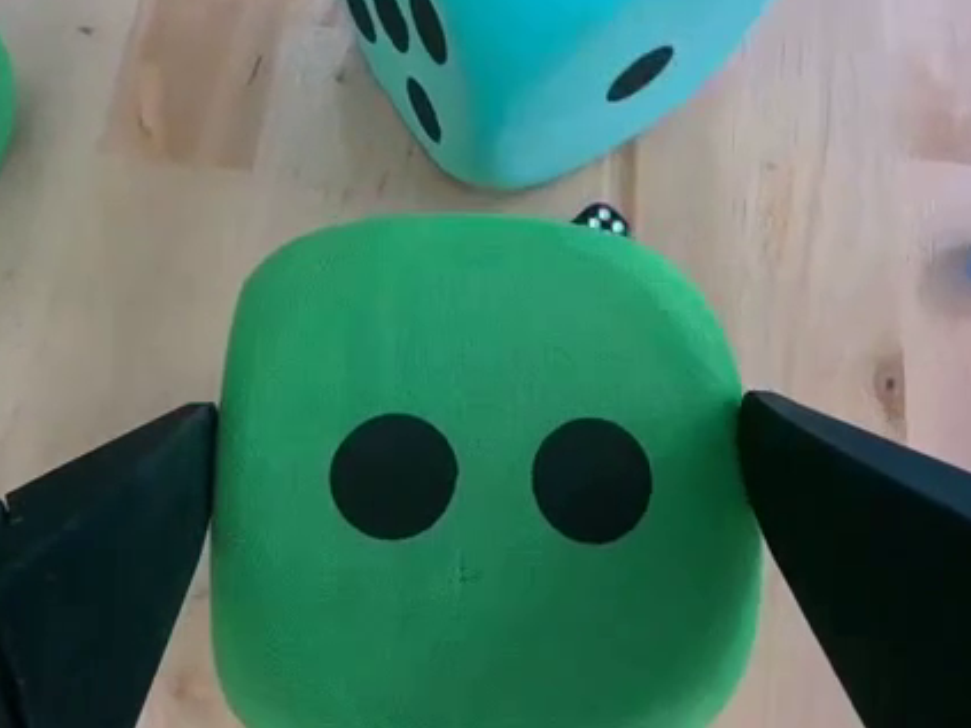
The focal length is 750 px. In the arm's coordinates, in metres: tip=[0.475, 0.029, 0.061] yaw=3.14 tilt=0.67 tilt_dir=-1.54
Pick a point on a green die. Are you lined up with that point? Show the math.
Green die: at (487, 469)
Where the gripper would land if lowered vertically: (499, 444)
Error right in the image ≈ -0.002 m
Error up in the image ≈ -0.005 m
Image right, in the arm's axes = (cos(yaw), sin(yaw)) = (cos(3.14), sin(3.14)) = (-1.000, 0.002)
Image up, in the arm's axes = (-sin(yaw), cos(yaw)) = (-0.002, -1.000)
Move = error right × image right + error up × image up = -0.002 × (-1.000, 0.002) + (-0.005) × (-0.002, -1.000) = (0.002, 0.005) m
Target = tip + move = (0.475, 0.029) + (0.002, 0.005) = (0.477, 0.034) m
Length of the move = √(0.002² + 0.005²) = 0.005 m
Lined up (within 0.02 m)? 0.005 < 0.02, so yes
